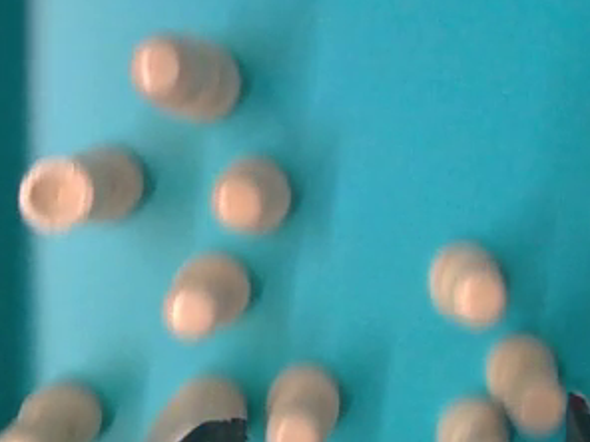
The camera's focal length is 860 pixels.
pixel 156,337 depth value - 19.4cm.
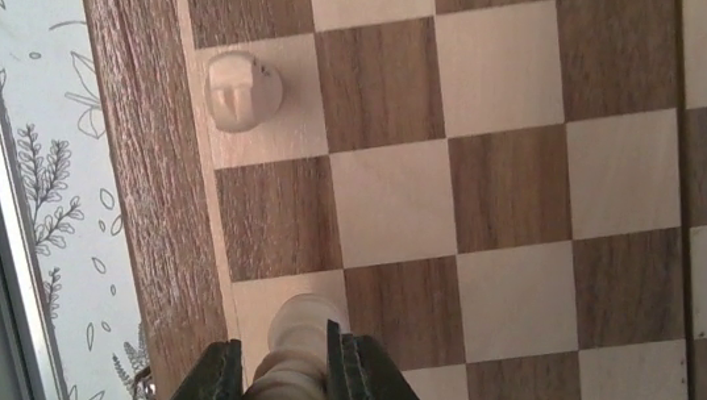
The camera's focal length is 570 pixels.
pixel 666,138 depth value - 15.2cm.
